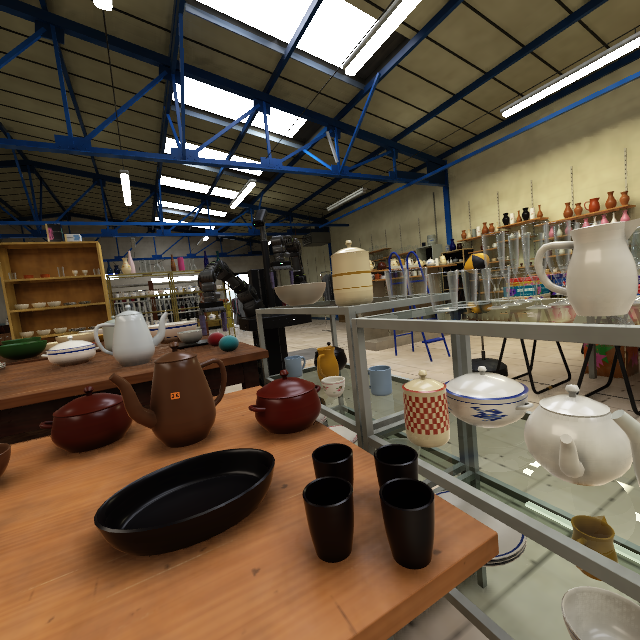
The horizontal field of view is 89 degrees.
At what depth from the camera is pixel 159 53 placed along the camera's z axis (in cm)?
438.5

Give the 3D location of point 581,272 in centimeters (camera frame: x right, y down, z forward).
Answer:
(37.2, -6.8, 46.4)

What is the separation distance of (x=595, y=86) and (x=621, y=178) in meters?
1.42

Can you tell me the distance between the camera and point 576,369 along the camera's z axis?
10.884ft

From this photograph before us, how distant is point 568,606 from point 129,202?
7.21 meters

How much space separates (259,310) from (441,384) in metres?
0.98

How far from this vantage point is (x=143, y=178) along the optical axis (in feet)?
28.99

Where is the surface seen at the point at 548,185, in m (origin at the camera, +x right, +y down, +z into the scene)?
(3.802, -2.238, 5.432)

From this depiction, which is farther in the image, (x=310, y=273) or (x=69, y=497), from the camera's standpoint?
(x=310, y=273)

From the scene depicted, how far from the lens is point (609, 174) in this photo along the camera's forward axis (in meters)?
4.74

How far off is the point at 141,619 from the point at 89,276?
4.84m

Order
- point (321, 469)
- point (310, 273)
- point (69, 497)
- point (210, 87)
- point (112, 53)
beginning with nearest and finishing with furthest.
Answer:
point (321, 469) → point (69, 497) → point (112, 53) → point (210, 87) → point (310, 273)

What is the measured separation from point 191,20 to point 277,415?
17.527 feet

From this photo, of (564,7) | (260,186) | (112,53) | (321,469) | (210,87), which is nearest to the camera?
(321,469)

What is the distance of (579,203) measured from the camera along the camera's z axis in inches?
194.50

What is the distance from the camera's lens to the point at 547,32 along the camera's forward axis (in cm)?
399.4

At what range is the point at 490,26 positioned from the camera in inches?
156.69

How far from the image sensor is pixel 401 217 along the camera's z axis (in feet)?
27.70

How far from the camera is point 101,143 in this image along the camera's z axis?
7.06 metres

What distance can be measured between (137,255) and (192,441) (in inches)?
573.65

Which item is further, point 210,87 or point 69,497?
point 210,87

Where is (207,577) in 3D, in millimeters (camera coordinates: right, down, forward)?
(-127, 290, 368)

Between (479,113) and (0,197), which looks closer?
(479,113)
